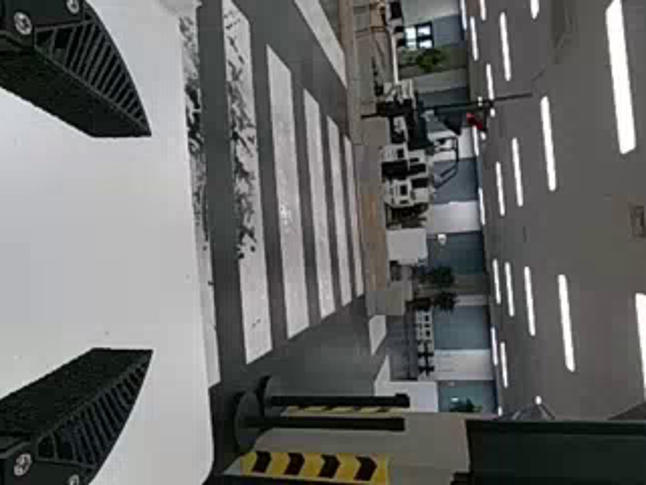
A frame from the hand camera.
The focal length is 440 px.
Tell me how far into the scene the point at <386, 209> sits, measured from the camera. Measure in metres. 9.83 m
The point at <217, 275> is less than 3 m from camera, true? Yep
Compute the depth of the point at <287, 192> in camera coordinates. Measure in metres. 3.51 m
What is the distance between the point at <564, 53> and the point at <505, 182>, measured point to point, in metres? 4.74 m
Checking: how far is the point at <505, 182> from my camera right now, in metres? 9.67 m
